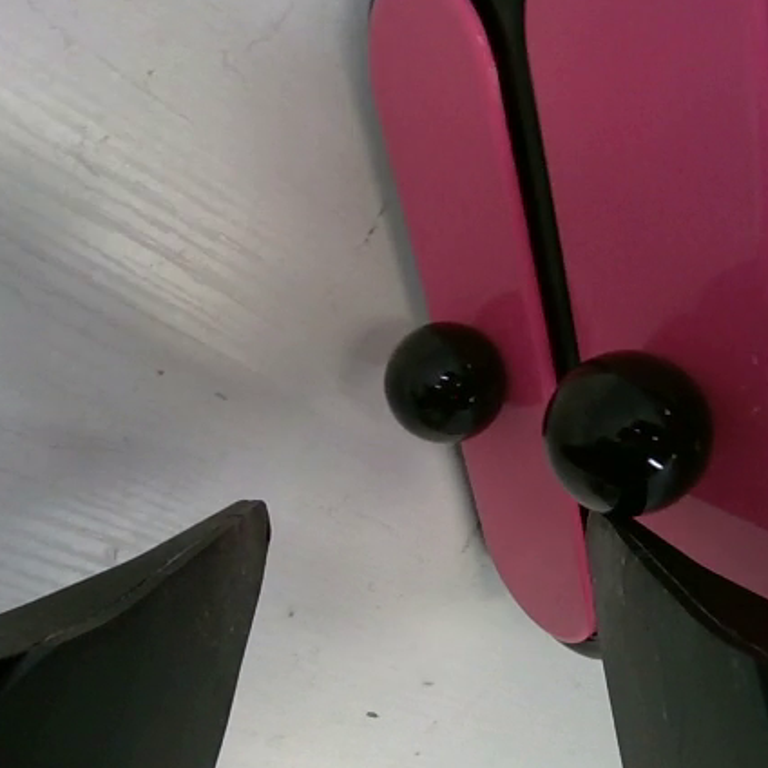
How far ahead of your fingertips is the pink drawer fronts near (663, 194), counting only the way the gripper faces (meters)? Use a full sentence.
Answer:
The fingertips would come level with the pink drawer fronts near (663, 194) after a forward move of 0.023 meters.
If you want to line up with the pink drawer fronts near (663, 194), is it a left or a right move? Use a full sentence.
Answer:
Relative to my fingers, the pink drawer fronts near (663, 194) are on my right.
